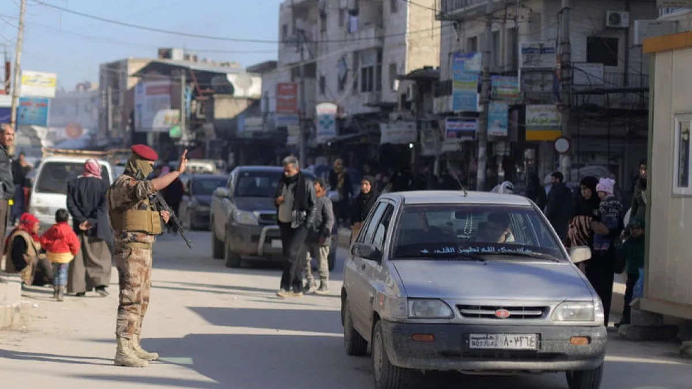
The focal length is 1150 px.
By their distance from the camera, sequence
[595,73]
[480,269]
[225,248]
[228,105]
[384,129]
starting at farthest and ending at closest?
[228,105] > [384,129] > [595,73] > [225,248] > [480,269]

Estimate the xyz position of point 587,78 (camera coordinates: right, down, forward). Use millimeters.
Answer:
(7231, -3490, 34344)

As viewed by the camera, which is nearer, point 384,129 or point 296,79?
point 384,129

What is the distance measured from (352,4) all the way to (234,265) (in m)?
35.4

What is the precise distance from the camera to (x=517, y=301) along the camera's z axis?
26.0ft

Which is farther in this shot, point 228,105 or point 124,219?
point 228,105

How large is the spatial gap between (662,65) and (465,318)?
4.81 m

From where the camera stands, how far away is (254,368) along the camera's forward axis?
9703 mm

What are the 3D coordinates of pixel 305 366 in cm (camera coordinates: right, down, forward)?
(-34, 148, 987)

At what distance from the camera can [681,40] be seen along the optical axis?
1105cm

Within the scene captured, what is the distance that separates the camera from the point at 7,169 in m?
12.8

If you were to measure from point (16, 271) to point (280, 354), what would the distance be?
6.25 m

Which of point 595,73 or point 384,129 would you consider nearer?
point 595,73

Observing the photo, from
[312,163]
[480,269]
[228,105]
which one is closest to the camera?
[480,269]

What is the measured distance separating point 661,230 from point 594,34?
25.0 meters

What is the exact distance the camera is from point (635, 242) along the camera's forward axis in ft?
40.4

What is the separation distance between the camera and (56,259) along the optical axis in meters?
14.4

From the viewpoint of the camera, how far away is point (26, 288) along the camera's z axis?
15602 mm

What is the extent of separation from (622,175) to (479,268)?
90.4 feet

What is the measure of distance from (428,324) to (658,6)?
877 centimetres

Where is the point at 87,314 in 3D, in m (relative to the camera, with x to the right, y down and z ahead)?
(-2.99, 1.40, 13.30)

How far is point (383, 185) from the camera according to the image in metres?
34.8

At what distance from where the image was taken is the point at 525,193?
2994 centimetres
